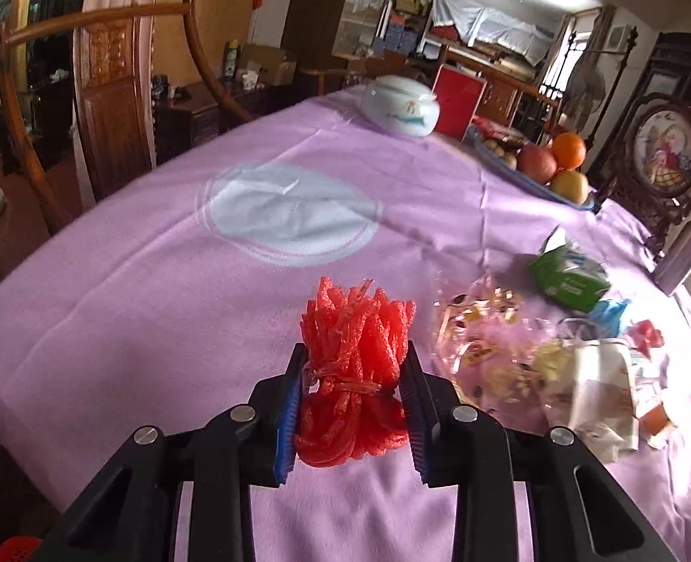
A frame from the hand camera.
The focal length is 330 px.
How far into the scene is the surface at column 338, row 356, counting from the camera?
~0.107 m
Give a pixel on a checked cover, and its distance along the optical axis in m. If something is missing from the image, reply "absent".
absent
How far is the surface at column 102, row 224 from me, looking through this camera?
~0.192 m
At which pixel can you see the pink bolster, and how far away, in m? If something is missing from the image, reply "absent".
absent
